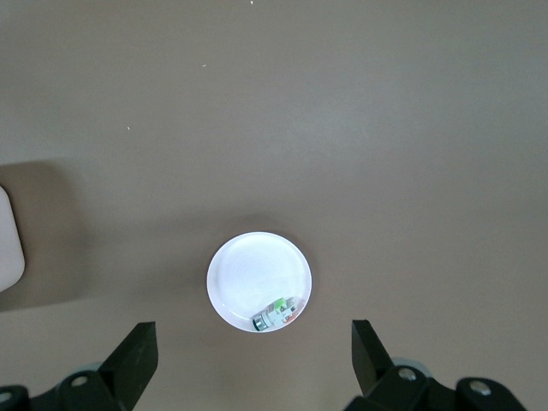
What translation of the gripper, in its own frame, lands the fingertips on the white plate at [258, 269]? left by 1.7 cm; down by 10.1 cm; forward by 42.0 cm
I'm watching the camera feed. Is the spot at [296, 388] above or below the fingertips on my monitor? below
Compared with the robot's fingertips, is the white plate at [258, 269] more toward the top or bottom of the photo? top
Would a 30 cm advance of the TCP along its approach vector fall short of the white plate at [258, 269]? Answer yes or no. yes
